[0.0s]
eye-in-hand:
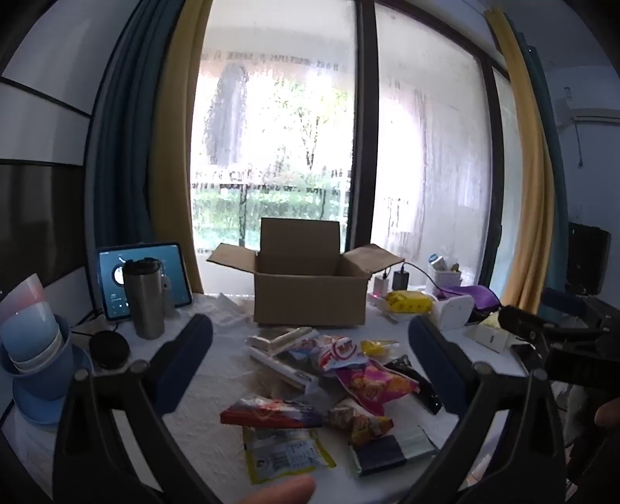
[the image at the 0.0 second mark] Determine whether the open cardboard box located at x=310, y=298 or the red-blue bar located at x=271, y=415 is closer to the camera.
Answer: the red-blue bar
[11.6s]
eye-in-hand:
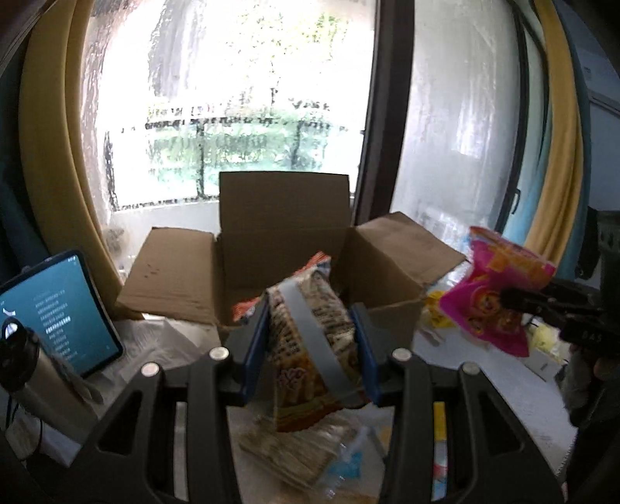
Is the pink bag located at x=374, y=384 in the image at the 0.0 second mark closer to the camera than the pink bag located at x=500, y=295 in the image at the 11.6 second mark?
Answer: no
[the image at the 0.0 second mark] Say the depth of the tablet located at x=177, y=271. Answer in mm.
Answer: 555 mm
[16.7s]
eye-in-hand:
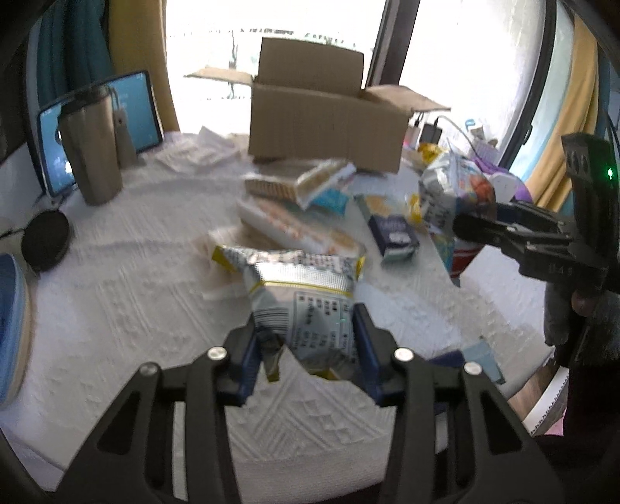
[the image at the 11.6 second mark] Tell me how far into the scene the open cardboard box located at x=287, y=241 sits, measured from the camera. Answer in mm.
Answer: 457 mm
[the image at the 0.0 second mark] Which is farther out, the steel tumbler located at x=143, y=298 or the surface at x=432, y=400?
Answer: the steel tumbler located at x=143, y=298
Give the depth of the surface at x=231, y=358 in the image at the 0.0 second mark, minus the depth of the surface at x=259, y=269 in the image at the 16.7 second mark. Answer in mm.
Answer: 305 mm
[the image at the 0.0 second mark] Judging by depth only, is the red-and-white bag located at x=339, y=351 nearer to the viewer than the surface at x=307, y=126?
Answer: yes
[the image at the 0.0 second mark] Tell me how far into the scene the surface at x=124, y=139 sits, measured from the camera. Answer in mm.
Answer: 425 mm
